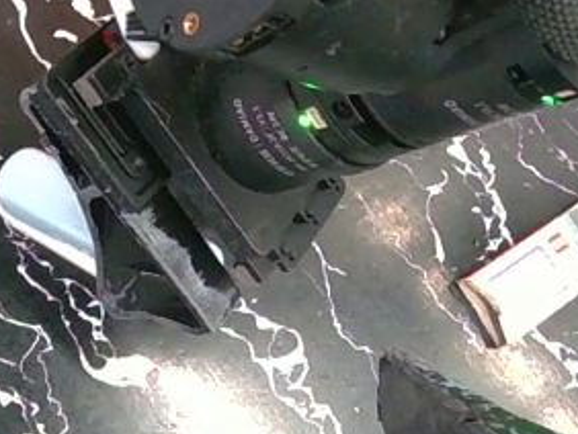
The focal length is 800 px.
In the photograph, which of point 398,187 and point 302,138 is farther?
point 398,187

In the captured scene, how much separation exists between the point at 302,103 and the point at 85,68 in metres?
0.068

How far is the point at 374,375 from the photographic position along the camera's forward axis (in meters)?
0.400

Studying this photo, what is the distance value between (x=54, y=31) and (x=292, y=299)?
7.05 inches

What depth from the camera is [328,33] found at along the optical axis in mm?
152

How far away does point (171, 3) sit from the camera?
0.504 feet

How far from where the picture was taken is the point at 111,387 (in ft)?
1.166

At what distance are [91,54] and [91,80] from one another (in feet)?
0.047

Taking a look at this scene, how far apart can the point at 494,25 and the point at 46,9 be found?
0.926 ft

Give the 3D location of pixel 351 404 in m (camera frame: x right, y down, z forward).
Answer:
(0.030, 0.092, 0.392)

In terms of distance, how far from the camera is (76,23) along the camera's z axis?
39.9 cm

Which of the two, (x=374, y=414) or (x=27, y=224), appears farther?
(x=374, y=414)

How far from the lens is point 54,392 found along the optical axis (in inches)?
13.63

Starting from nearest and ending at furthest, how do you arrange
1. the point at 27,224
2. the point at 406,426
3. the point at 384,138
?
1. the point at 406,426
2. the point at 384,138
3. the point at 27,224

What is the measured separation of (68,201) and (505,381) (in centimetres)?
24.2

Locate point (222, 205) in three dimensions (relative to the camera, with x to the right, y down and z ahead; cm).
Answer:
(-2.1, -0.3, 24.7)

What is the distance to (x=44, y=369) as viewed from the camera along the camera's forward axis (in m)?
0.347

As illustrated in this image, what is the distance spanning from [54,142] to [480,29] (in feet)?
0.444

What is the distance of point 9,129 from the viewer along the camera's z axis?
37.3 cm

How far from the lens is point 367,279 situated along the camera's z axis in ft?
1.359

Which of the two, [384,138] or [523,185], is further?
[523,185]

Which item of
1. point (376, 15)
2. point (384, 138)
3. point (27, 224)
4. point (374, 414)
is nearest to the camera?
point (376, 15)

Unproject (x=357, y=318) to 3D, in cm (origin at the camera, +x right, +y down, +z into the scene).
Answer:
(3.3, 5.1, 40.6)
